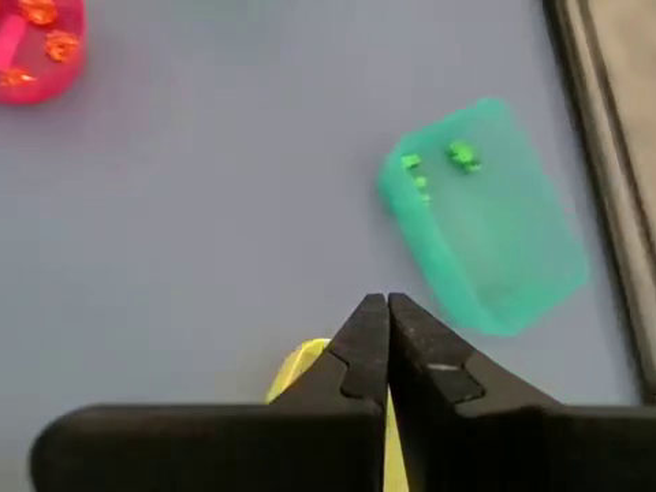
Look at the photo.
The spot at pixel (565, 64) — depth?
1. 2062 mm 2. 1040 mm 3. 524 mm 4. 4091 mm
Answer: 3. 524 mm
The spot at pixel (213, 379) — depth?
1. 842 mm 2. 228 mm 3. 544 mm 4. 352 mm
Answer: 4. 352 mm
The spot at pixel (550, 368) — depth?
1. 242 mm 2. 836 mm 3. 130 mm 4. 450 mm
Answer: 4. 450 mm
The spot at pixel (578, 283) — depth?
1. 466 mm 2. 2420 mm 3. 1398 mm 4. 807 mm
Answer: 1. 466 mm
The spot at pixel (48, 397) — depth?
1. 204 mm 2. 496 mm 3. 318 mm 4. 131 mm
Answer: 3. 318 mm
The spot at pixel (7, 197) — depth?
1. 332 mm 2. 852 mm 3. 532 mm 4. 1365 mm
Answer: 1. 332 mm
